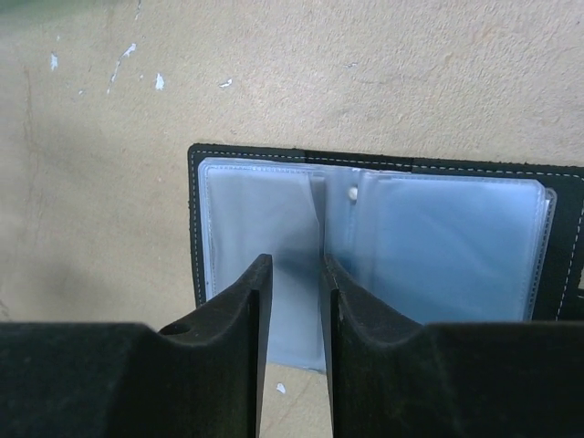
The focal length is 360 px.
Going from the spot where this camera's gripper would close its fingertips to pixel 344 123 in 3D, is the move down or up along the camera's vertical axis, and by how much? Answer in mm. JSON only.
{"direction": "up", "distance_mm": 55}

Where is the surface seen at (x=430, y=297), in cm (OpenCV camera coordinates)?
(5.2, 2.9, 14.1)

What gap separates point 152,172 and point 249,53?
7.9 centimetres

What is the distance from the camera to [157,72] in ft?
0.54

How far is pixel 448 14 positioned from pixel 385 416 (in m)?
0.12

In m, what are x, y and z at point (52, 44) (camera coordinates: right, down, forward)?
(-0.129, -0.094, 0.185)

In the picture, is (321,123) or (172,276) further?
(172,276)

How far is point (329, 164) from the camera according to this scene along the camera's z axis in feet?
0.48

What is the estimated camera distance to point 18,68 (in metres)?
0.20

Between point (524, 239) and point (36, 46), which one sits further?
point (36, 46)

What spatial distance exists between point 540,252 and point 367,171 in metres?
0.07

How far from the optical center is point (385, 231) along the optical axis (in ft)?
0.46

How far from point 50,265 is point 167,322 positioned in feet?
0.32

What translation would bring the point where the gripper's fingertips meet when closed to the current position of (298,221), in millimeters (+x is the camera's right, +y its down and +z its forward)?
(1, -17, 4)

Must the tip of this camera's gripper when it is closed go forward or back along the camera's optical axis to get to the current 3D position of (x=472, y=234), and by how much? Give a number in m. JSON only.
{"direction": "back", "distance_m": 0.020}

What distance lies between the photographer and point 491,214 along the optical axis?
12.6cm

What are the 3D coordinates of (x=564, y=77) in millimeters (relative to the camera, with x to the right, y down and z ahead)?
(83, -46, 111)

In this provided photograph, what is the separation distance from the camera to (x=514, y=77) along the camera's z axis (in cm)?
11.6

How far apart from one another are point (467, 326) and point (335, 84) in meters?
0.12

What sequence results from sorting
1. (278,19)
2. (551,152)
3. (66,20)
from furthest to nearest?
(66,20), (278,19), (551,152)

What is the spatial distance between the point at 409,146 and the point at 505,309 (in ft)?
0.23

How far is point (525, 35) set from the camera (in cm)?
11.2

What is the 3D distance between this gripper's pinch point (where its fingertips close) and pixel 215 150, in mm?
63

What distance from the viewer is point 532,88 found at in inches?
4.51

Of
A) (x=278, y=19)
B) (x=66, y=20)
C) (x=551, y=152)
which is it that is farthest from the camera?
(x=66, y=20)

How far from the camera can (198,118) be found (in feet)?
0.54

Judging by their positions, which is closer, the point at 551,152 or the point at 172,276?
the point at 551,152
